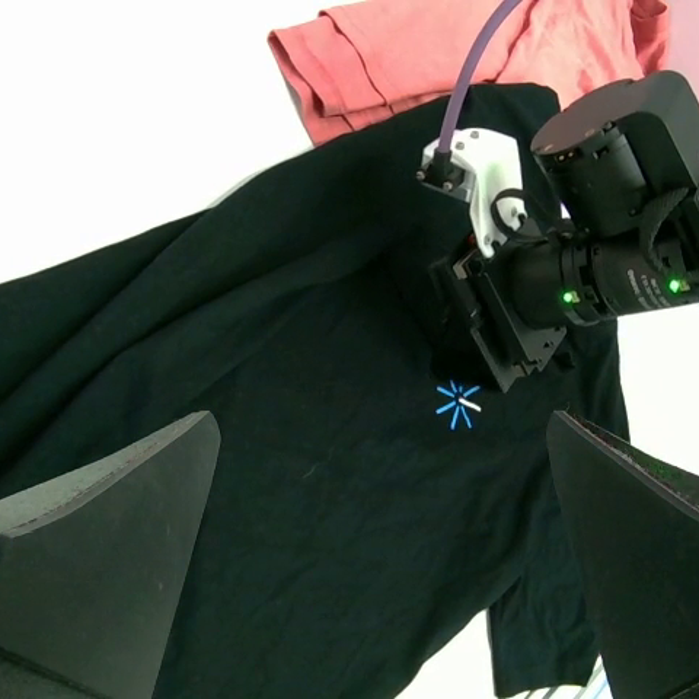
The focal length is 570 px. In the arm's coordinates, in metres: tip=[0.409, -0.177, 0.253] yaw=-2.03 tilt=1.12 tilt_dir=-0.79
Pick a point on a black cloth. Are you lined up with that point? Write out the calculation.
Black cloth: at (364, 524)
Going straight down, the gripper lands at: (161, 431)
Error right in the image ≈ 0.147 m
Error up in the image ≈ -0.068 m
Image right, in the arm's axes = (cos(yaw), sin(yaw)) = (cos(-2.03), sin(-2.03)) = (-0.443, -0.896)
Image up, in the arm's axes = (-sin(yaw), cos(yaw)) = (0.896, -0.443)
Move = error right × image right + error up × image up = 0.147 × (-0.443, -0.896) + (-0.068) × (0.896, -0.443) = (-0.126, -0.102) m
Target = tip + move = (0.409, -0.177) + (-0.126, -0.102) = (0.283, -0.279) m
Distance to move = √((-0.126)² + (-0.102)²) = 0.162 m
Lined up (within 0.02 m)? 0.162 ≥ 0.02, so no
